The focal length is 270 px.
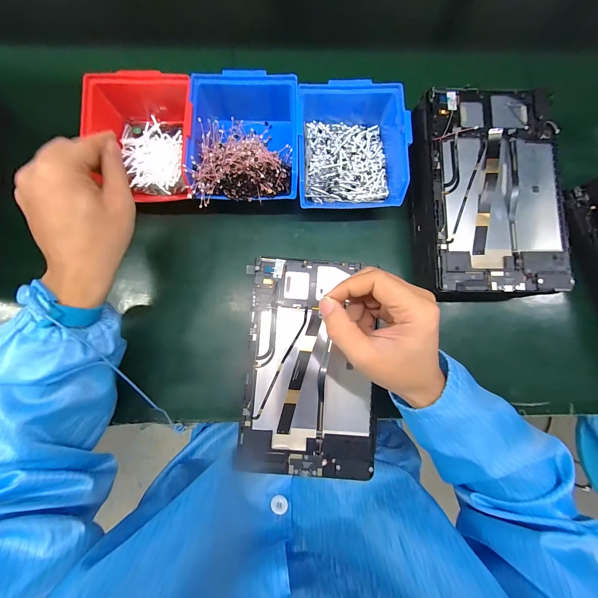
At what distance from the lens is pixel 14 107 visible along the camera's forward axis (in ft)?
1.458

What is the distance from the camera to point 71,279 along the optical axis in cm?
23.2

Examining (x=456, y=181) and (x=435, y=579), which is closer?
(x=435, y=579)

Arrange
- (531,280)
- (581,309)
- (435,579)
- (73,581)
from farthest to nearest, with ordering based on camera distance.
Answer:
(581,309) → (531,280) → (435,579) → (73,581)

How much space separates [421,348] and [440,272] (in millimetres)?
129

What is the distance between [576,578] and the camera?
0.686 feet

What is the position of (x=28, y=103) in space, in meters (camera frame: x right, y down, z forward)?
(-0.459, -0.331, 0.462)

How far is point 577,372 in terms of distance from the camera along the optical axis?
0.347 metres

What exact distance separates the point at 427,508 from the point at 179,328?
0.342 m

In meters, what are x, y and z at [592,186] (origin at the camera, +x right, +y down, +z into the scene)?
(0.370, -0.141, 0.342)

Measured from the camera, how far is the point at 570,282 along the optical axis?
298 mm

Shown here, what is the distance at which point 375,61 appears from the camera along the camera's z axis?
823 millimetres

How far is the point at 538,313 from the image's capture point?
0.347 meters

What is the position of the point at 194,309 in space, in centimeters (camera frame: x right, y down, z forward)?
(-13.5, 1.4, 35.0)

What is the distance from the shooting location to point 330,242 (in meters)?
0.354

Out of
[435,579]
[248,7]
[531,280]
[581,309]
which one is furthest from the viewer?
[248,7]

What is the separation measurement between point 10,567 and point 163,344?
0.204 meters

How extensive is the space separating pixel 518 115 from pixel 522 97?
2.7 centimetres

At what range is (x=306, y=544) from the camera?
0.287m

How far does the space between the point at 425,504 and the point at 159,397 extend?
319 millimetres

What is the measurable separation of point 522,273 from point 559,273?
0.042 m

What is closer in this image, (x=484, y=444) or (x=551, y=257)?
(x=484, y=444)

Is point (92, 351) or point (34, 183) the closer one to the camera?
point (34, 183)
